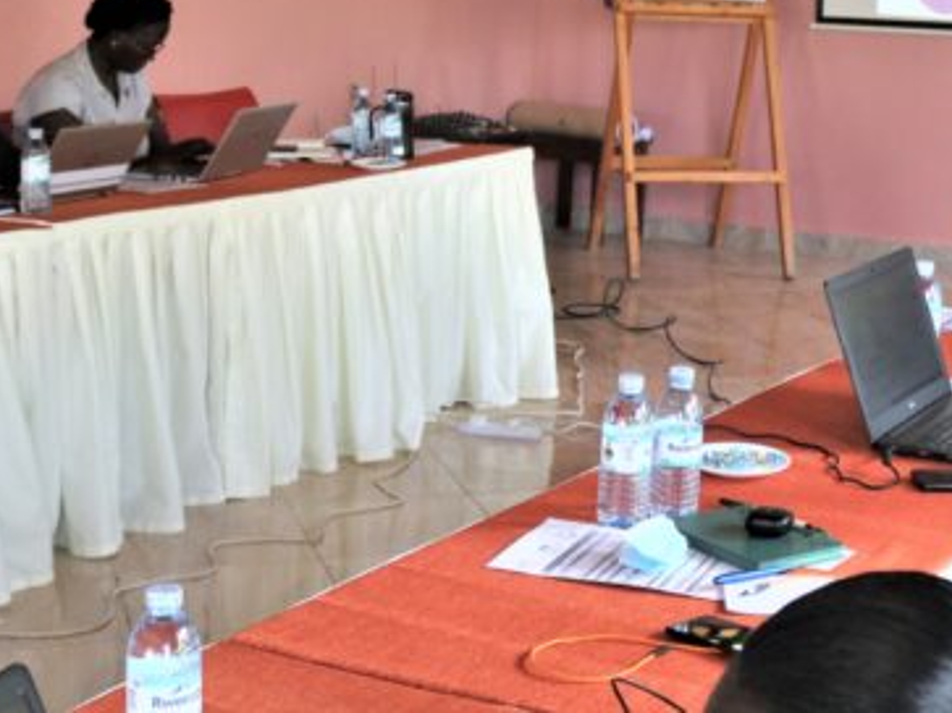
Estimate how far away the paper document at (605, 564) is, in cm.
266.6
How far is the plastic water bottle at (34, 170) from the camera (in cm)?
510.2
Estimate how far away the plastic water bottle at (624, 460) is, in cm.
283.4
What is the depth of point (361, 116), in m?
6.500
